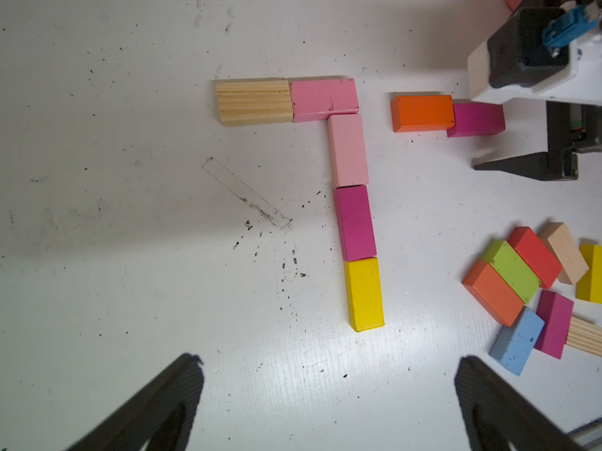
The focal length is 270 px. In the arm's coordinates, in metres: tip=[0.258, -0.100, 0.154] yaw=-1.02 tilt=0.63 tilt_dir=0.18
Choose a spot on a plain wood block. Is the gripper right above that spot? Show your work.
Plain wood block: pixel (251, 101)
Where the gripper would land: (289, 297)
Offset right in the image ≈ -0.035 m
Offset up in the image ≈ 0.153 m
Image right, in the arm's axes = (cos(yaw), sin(yaw)) = (cos(-1.02), sin(-1.02)) = (0.523, -0.852)
Image up, in the arm's axes = (-sin(yaw), cos(yaw)) = (0.852, 0.523)
Move = offset right × image right + offset up × image up = -0.035 × (0.523, -0.852) + 0.153 × (0.852, 0.523) = (0.112, 0.110) m
Target = tip + move = (0.258, -0.100) + (0.112, 0.110) = (0.370, 0.010) m
Distance to move = √(0.112² + 0.110²) = 0.157 m
Lined up (within 0.02 m)? 0.157 ≥ 0.02, so no
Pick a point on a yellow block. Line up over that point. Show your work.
Yellow block: pixel (362, 270)
Where the gripper would land: (289, 297)
Offset right in the image ≈ 0.062 m
Offset up in the image ≈ 0.021 m
Image right, in the arm's axes = (cos(yaw), sin(yaw)) = (cos(-1.02), sin(-1.02)) = (0.523, -0.852)
Image up, in the arm's axes = (-sin(yaw), cos(yaw)) = (0.852, 0.523)
Move = offset right × image right + offset up × image up = 0.062 × (0.523, -0.852) + 0.021 × (0.852, 0.523) = (0.050, -0.042) m
Target = tip + move = (0.258, -0.100) + (0.050, -0.042) = (0.308, -0.142) m
Distance to move = √(0.050² + (-0.042)²) = 0.065 m
Lined up before moving (within 0.02 m)? 0.065 ≥ 0.02, so no
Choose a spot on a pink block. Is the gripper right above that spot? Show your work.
Pink block: pixel (322, 98)
Where the gripper would land: (289, 297)
Offset right in the image ≈ 0.025 m
Offset up in the image ≈ 0.163 m
Image right, in the arm's axes = (cos(yaw), sin(yaw)) = (cos(-1.02), sin(-1.02)) = (0.523, -0.852)
Image up, in the arm's axes = (-sin(yaw), cos(yaw)) = (0.852, 0.523)
Move = offset right × image right + offset up × image up = 0.025 × (0.523, -0.852) + 0.163 × (0.852, 0.523) = (0.152, 0.064) m
Target = tip + move = (0.258, -0.100) + (0.152, 0.064) = (0.410, -0.036) m
Distance to move = √(0.152² + 0.064²) = 0.165 m
Lined up (within 0.02 m)? 0.165 ≥ 0.02, so no
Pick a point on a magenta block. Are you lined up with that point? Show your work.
Magenta block: pixel (479, 118)
Where the gripper would land: (289, 297)
Offset right in the image ≈ 0.189 m
Offset up in the image ≈ 0.162 m
Image right, in the arm's axes = (cos(yaw), sin(yaw)) = (cos(-1.02), sin(-1.02)) = (0.523, -0.852)
Image up, in the arm's axes = (-sin(yaw), cos(yaw)) = (0.852, 0.523)
Move = offset right × image right + offset up × image up = 0.189 × (0.523, -0.852) + 0.162 × (0.852, 0.523) = (0.237, -0.076) m
Target = tip + move = (0.258, -0.100) + (0.237, -0.076) = (0.495, -0.176) m
Distance to move = √(0.237² + (-0.076)²) = 0.249 m
Lined up (within 0.02 m)? 0.249 ≥ 0.02, so no
